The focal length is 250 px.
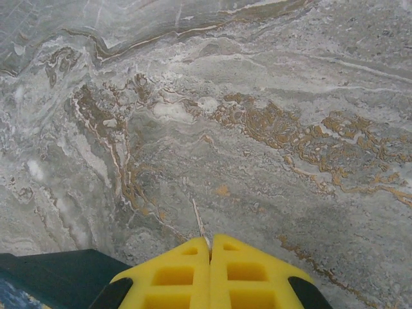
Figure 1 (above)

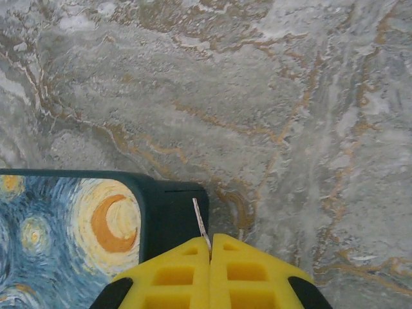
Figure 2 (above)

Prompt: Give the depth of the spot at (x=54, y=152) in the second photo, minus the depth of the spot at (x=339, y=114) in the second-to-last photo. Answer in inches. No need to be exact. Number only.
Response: 2

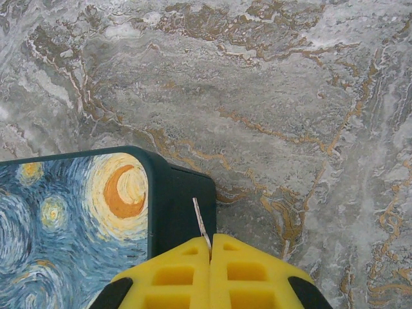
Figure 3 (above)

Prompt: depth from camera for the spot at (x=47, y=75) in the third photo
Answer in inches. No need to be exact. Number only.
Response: 9

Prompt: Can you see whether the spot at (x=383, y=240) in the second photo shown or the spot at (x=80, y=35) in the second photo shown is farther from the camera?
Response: spot at (x=80, y=35) in the second photo shown

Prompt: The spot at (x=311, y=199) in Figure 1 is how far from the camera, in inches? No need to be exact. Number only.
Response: 6

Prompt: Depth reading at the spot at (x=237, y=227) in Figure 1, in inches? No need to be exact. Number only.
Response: 6

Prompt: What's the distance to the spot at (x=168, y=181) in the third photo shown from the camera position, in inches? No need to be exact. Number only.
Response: 4

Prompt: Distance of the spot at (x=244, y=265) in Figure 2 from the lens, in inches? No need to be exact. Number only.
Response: 3

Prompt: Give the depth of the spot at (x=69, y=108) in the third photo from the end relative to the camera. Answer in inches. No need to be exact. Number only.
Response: 10

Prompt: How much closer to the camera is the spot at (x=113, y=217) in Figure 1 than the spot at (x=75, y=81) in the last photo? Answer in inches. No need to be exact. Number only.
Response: 1

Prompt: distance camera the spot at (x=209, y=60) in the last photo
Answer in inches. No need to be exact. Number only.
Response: 7

